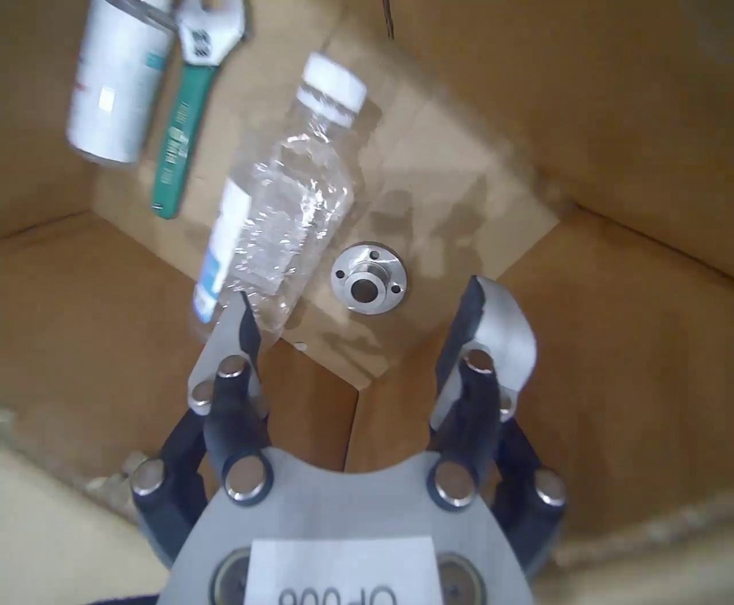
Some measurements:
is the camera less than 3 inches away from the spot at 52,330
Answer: No.
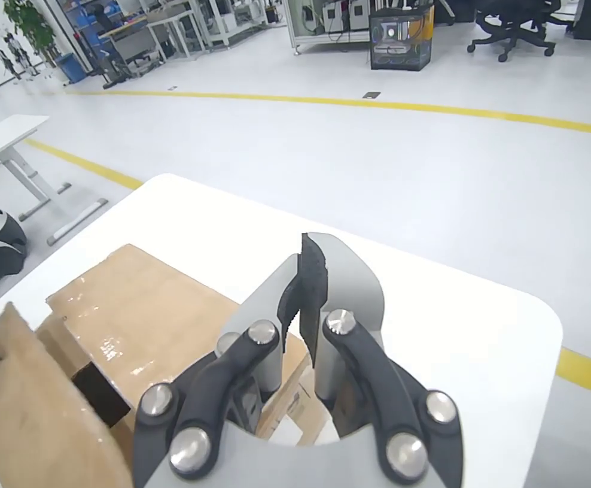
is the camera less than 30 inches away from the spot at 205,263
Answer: Yes.
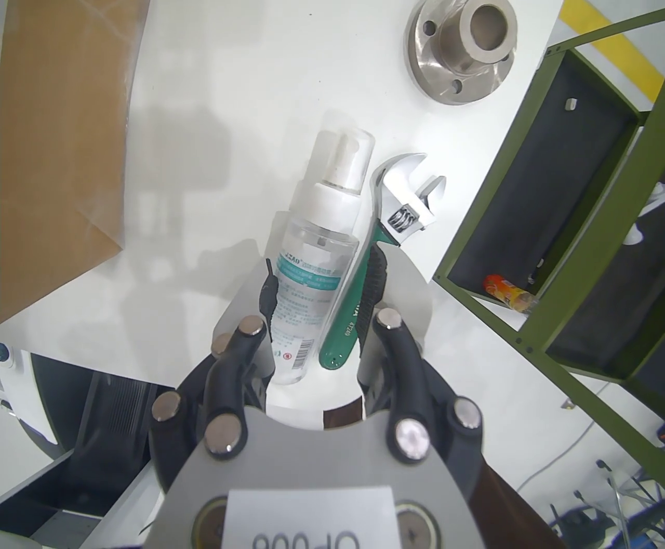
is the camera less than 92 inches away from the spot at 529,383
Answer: Yes.
